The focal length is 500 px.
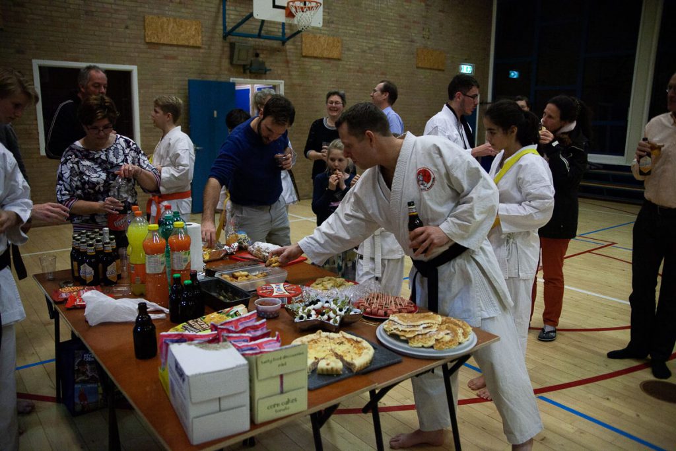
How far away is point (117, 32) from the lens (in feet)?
26.1

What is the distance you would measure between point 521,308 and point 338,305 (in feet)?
4.66

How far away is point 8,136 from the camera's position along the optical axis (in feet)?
10.9

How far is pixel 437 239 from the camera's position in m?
2.07

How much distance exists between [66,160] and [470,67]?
11416 millimetres

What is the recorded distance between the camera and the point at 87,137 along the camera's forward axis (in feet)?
9.62

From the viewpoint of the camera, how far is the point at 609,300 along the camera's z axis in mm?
4824

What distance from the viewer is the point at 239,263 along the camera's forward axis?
2789mm

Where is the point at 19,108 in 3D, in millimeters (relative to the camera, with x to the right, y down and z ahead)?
(-1534, -563, 2410)

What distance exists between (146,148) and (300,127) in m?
3.22

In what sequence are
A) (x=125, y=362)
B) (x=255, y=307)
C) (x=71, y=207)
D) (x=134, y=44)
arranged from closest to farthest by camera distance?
(x=125, y=362), (x=255, y=307), (x=71, y=207), (x=134, y=44)

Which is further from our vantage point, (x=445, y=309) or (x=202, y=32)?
(x=202, y=32)

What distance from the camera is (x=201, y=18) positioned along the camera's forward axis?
878 centimetres

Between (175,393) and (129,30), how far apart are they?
26.8 feet

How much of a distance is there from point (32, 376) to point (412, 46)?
35.3 feet

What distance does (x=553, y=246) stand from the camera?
3756 mm

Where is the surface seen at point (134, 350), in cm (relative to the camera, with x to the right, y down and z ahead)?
(-72, 44, 177)

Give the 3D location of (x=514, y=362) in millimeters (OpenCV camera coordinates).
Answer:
(769, 595, 2180)

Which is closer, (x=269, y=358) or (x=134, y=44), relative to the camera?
(x=269, y=358)

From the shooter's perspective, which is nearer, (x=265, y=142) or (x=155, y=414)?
(x=155, y=414)

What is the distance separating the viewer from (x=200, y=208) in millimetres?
9375

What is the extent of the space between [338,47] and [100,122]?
8471 mm

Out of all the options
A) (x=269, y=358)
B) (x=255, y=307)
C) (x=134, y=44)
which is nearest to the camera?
(x=269, y=358)
